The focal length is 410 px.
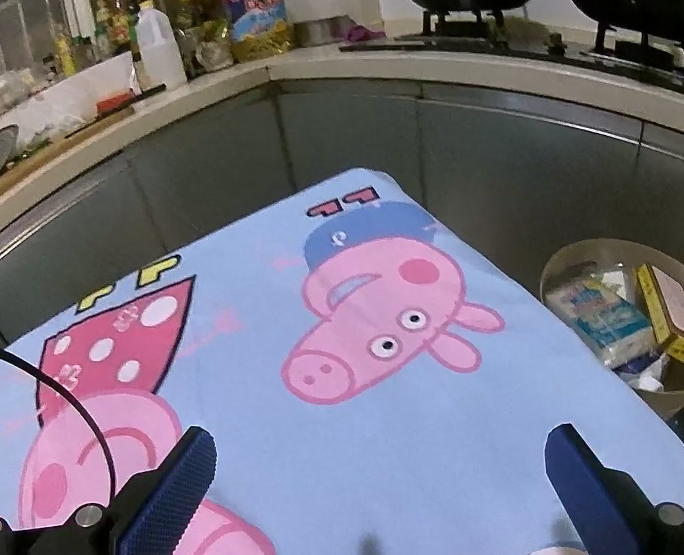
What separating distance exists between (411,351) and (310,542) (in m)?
0.147

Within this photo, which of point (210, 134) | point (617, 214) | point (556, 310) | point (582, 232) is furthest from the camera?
point (210, 134)

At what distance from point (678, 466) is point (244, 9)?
1.203 metres

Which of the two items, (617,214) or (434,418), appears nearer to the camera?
(434,418)

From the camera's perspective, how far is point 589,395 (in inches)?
8.63

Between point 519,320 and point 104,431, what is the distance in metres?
0.335

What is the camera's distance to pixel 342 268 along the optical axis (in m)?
0.362

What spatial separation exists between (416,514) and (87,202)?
733mm

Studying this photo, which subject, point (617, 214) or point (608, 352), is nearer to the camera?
point (608, 352)

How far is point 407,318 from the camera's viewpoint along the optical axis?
0.303m

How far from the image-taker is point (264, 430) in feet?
0.822

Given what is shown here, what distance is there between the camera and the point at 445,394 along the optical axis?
248mm

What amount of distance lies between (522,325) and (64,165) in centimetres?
73.1

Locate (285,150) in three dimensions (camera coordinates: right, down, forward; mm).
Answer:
(-141, -314, 961)

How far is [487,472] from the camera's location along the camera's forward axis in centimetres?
20.3

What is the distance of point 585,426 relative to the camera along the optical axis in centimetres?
20.6

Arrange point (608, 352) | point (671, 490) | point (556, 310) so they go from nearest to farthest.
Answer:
point (671, 490) < point (608, 352) < point (556, 310)

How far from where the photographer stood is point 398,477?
21.2cm

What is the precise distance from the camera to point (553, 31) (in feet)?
2.623

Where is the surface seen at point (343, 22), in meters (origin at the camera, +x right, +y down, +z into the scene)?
(-0.011, -0.758, 1.026)

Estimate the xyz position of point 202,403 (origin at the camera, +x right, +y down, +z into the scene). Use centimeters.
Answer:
(-10.3, 9.0, 27.4)

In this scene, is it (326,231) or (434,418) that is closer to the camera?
(434,418)

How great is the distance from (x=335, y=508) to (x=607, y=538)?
17.3cm
